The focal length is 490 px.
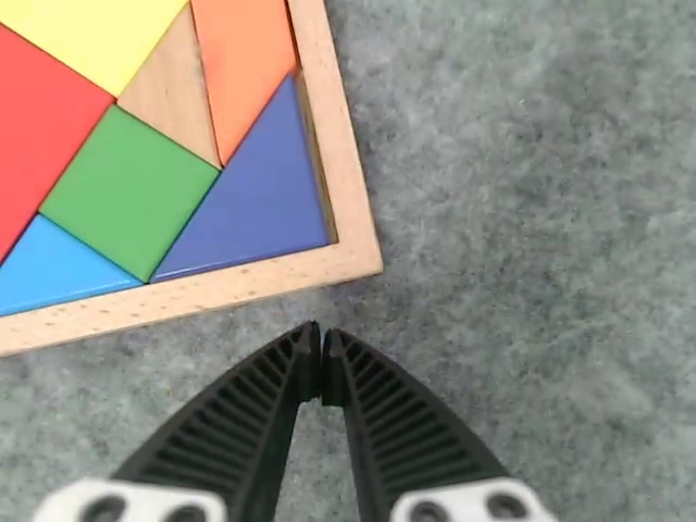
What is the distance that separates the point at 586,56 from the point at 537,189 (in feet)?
0.139

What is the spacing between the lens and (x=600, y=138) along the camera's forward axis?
0.143 metres

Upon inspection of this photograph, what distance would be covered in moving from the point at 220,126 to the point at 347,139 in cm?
3.6

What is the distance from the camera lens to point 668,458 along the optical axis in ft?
0.439

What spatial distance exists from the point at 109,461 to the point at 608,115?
17.4 cm

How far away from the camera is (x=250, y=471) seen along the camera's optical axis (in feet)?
0.274

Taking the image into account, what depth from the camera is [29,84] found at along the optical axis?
14.4 centimetres

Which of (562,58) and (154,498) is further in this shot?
(562,58)

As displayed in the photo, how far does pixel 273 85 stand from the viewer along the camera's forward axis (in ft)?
0.463

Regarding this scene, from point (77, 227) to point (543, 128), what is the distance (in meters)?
0.136

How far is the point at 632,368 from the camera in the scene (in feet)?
0.447

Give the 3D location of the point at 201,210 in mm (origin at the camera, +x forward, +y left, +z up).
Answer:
(141, 40, 13)

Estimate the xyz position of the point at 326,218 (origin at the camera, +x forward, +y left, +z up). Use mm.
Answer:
(140, 5, 11)

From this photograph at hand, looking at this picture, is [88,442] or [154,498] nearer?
[154,498]

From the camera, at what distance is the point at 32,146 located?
0.469ft

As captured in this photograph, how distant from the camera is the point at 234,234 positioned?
140mm

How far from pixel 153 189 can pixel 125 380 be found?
5.5 centimetres

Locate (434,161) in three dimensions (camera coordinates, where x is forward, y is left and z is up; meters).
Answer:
(0.144, -0.027, 0.027)

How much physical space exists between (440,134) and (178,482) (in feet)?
0.364

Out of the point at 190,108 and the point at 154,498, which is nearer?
the point at 154,498

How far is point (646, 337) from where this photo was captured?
13.7cm
